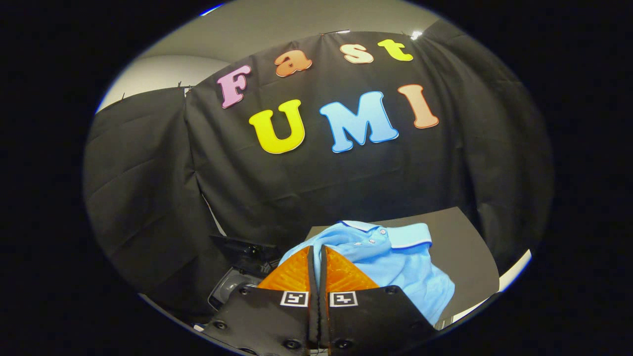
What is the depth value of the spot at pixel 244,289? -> 2.5 in, roughly.
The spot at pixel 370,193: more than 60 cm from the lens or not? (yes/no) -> Yes.
